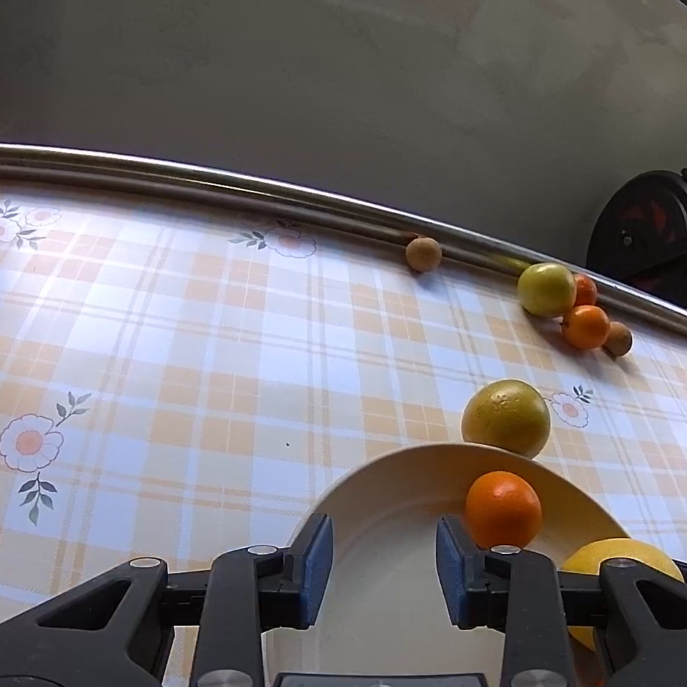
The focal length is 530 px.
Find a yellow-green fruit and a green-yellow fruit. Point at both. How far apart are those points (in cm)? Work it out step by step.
Yellow-green fruit: at (507, 416), depth ~ 26.1 cm
Green-yellow fruit: at (547, 290), depth ~ 39.1 cm
Gap across the image ~ 11.3 cm
Depth gap = 39.1 - 26.1 = 13.0 cm
Distance = sqrt(gap across the image**2 + depth gap**2) = sqrt(11.3**2 + 13.0**2) = 17.2 cm
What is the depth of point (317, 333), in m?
0.311
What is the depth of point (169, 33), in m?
0.975
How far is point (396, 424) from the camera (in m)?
0.285
